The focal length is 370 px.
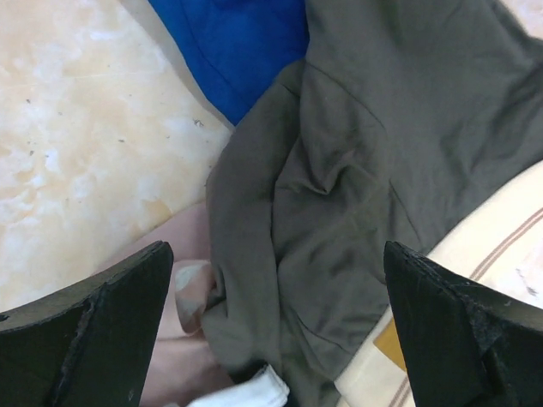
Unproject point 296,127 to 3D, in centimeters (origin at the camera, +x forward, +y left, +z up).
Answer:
(19.4, -1.3, 4.0)

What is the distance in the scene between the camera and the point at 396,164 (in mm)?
201

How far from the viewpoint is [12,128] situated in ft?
0.668

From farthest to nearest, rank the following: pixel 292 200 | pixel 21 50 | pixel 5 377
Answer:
pixel 21 50 > pixel 292 200 > pixel 5 377

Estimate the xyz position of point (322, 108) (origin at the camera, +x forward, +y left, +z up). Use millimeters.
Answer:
(175, -24, 45)

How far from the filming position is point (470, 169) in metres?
0.217

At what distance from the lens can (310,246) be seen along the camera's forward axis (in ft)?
0.586

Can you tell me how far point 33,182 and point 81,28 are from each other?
91mm

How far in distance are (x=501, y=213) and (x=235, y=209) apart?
0.161 meters

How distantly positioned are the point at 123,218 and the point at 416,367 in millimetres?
165

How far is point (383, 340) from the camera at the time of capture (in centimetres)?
18.9

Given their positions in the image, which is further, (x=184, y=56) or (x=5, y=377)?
(x=184, y=56)

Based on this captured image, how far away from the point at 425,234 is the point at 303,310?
8.4cm

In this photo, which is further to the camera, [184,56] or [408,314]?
[184,56]

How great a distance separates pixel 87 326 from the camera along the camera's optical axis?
85mm

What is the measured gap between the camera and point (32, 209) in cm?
20.3

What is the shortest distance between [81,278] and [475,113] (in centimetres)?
24.6

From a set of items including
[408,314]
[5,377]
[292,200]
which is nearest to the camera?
[5,377]

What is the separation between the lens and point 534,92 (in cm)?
21.0

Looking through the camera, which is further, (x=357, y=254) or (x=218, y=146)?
(x=218, y=146)

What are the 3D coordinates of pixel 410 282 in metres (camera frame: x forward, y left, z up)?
(0.120, -0.045, -0.026)

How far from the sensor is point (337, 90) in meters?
0.173

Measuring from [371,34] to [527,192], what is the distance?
0.137m
